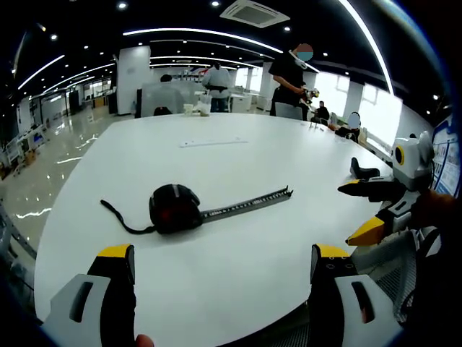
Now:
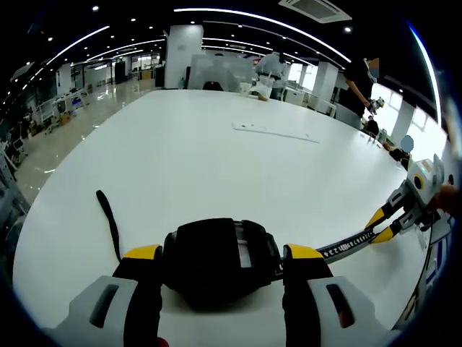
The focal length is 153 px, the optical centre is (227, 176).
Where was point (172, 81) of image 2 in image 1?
[124, 106]
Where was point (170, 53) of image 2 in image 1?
[121, 77]
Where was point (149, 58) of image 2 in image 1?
[100, 84]
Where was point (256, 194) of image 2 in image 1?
[195, 183]
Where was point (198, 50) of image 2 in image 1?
[146, 71]
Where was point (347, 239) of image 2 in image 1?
[259, 197]
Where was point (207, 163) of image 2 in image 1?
[164, 172]
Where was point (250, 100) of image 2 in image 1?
[193, 118]
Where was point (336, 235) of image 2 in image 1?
[252, 197]
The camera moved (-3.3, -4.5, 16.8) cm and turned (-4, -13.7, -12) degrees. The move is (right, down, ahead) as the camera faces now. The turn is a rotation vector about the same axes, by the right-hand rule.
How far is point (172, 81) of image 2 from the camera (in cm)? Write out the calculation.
Same point in image 1: (124, 106)
Lens distortion: too large to triangulate
Depth ≈ 447.8 cm
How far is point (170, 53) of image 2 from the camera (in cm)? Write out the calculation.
Same point in image 1: (121, 77)
Lens distortion: too large to triangulate
Depth ≈ 377.9 cm
